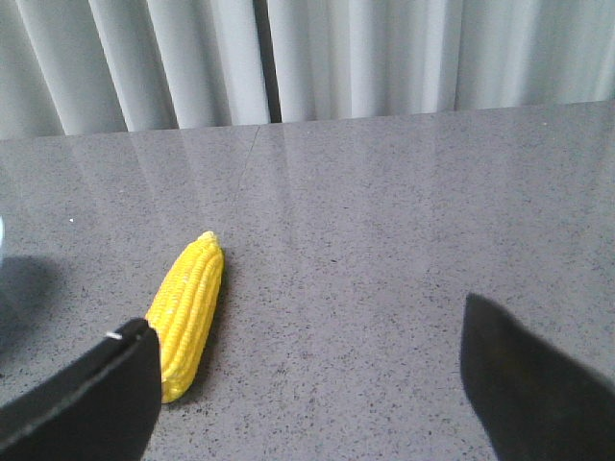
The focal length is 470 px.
- Do we move right or left to line up with the corn?
- I'd say left.
- How far must the end effector move forward until its tips are level with the corn? Give it in inches.
- 8.1 in along the approach axis.
